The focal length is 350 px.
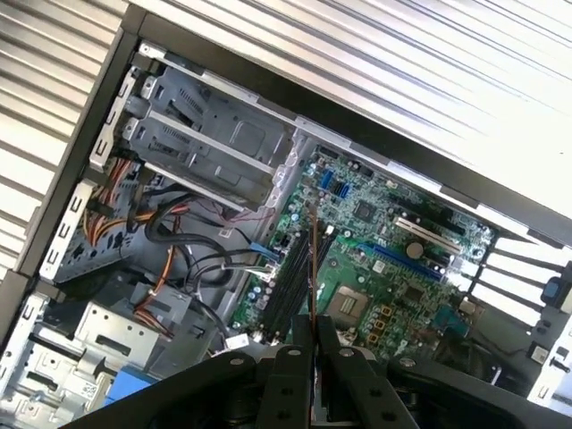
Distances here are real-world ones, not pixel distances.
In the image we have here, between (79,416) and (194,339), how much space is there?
0.381 feet

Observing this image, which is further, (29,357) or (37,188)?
(37,188)

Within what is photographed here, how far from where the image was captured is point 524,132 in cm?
42.8

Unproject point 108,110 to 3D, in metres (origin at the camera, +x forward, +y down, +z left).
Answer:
(0.259, -0.080, 0.132)

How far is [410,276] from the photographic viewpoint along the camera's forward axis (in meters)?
0.425

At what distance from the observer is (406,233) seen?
420mm

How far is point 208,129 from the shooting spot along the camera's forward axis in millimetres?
423

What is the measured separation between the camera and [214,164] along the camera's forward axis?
427 millimetres

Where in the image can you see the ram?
[312,259]

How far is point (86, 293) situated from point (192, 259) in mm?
127

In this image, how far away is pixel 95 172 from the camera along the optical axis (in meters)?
0.262

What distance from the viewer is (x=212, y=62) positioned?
0.252m

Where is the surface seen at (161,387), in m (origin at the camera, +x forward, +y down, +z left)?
(0.092, 0.044, 0.033)

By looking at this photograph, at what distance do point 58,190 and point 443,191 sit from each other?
288 mm

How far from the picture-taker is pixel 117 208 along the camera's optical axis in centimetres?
30.9

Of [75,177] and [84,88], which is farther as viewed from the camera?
[84,88]

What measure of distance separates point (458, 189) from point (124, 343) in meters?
0.284
